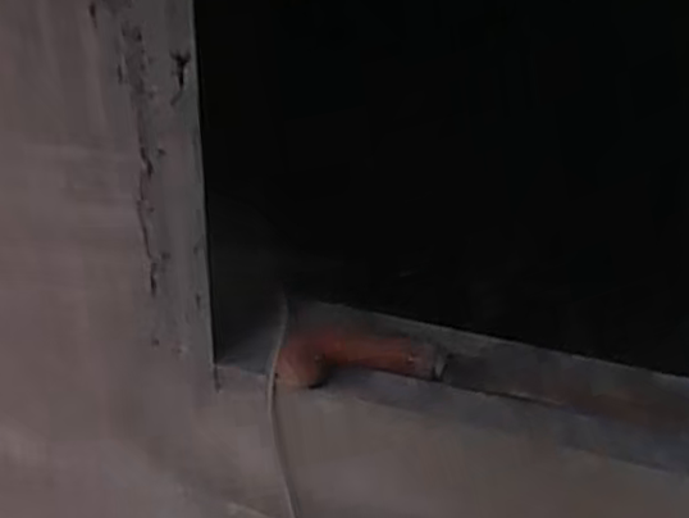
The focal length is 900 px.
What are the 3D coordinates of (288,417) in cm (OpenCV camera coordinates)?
(-5.1, 14.6, 81.2)

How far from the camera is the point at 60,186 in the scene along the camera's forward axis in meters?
0.781

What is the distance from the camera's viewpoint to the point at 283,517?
88.3cm

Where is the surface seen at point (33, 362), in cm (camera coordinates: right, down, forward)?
(-30.6, 10.3, 88.2)

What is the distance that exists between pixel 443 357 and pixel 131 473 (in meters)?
0.363

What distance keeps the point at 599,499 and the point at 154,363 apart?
41.9 cm

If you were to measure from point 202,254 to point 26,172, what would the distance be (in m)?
0.170

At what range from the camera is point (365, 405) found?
30.99 inches

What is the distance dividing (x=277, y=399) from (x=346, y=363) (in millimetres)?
73

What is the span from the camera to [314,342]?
792mm

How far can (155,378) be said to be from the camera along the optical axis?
0.837 metres

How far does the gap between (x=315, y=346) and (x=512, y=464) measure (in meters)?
0.202

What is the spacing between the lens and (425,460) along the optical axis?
798mm

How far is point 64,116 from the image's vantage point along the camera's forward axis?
2.414 feet

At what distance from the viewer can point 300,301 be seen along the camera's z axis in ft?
2.887

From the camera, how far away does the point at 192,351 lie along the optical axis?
0.812m

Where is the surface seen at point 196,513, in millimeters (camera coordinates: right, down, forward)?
(-155, 266, 916)
